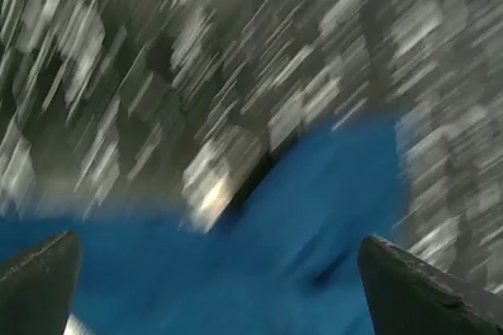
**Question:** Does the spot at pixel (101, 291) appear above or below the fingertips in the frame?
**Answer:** below

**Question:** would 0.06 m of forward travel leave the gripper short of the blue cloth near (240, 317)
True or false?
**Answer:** true

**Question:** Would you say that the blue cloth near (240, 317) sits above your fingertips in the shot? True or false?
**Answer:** false

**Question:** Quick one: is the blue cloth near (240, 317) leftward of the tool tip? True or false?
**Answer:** false

